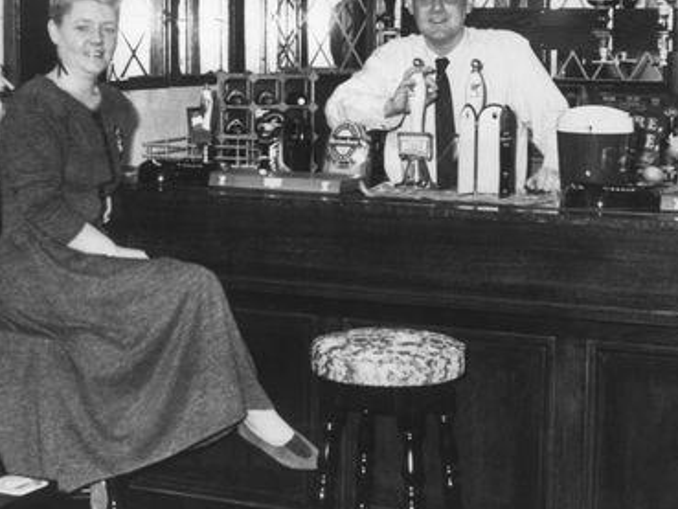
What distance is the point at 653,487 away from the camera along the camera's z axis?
13.6ft

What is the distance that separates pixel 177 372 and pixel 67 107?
807 mm

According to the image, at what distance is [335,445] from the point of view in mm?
3930

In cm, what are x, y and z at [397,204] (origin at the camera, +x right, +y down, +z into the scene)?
(17, -14, 436)

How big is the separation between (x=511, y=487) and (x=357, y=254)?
0.80 m

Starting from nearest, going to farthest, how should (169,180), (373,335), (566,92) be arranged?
1. (373,335)
2. (169,180)
3. (566,92)

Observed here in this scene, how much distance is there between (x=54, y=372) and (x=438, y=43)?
1833mm

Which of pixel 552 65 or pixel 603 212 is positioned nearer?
pixel 603 212

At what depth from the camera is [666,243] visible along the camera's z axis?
4.05 m

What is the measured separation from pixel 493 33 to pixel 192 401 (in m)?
1.92

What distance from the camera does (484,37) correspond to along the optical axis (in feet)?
17.1

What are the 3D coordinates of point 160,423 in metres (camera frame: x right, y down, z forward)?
(-0.48, 0.46, 4.05)

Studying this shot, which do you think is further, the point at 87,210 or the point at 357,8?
the point at 357,8

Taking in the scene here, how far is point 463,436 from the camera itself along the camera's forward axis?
4343 mm

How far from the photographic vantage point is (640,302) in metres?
4.10

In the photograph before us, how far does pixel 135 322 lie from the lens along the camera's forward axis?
4028 millimetres

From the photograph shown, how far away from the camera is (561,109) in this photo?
5.19m

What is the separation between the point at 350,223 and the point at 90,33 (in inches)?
36.8

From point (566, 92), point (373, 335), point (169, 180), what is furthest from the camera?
point (566, 92)

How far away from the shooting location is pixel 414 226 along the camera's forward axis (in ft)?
14.2

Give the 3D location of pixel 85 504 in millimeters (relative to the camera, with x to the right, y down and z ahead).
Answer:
(-730, 719, 4300)

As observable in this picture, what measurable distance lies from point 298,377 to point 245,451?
30cm

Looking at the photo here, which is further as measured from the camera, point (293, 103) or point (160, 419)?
point (293, 103)
